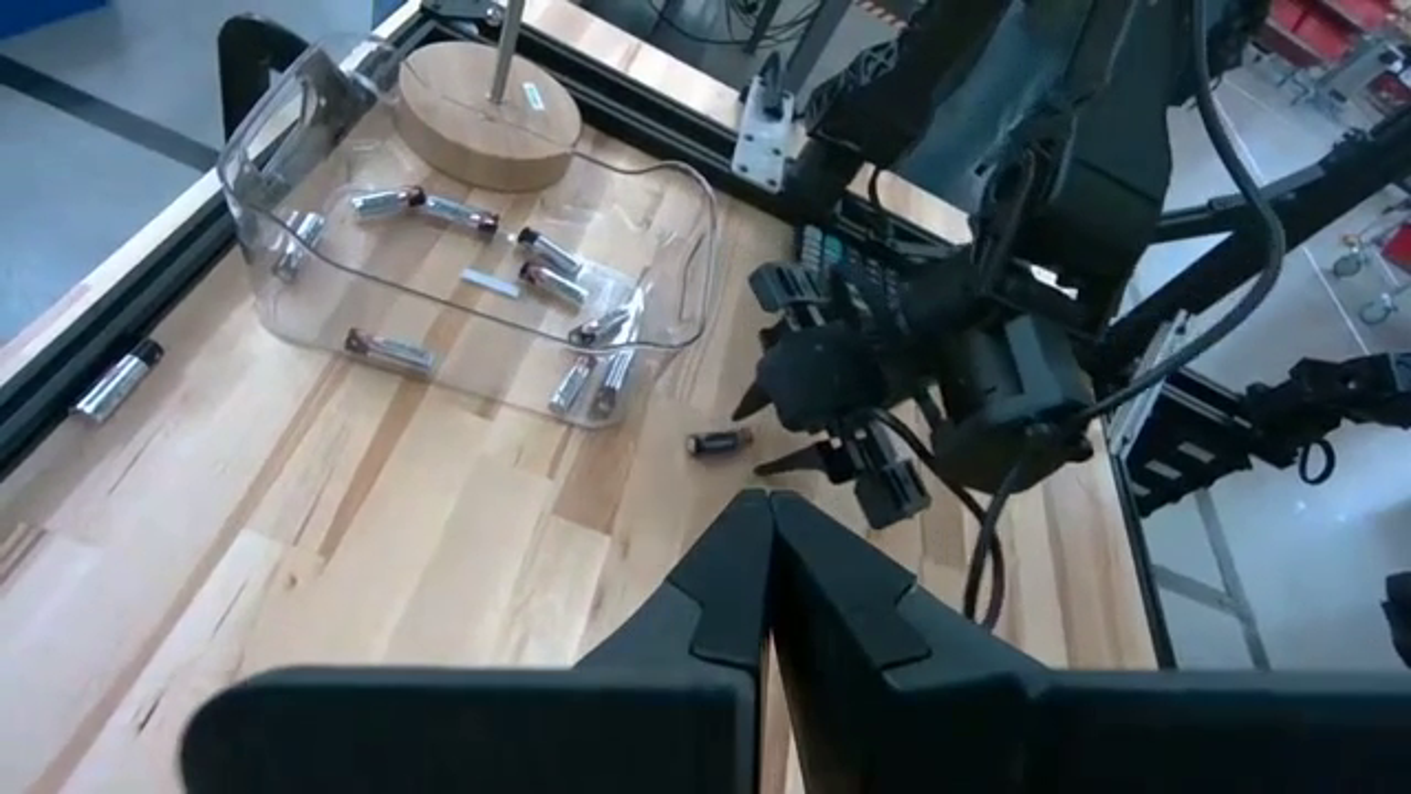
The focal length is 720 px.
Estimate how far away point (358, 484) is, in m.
0.386
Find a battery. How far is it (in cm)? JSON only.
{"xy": [100, 400], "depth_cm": 34.2}
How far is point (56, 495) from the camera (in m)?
0.325
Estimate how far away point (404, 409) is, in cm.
42.0
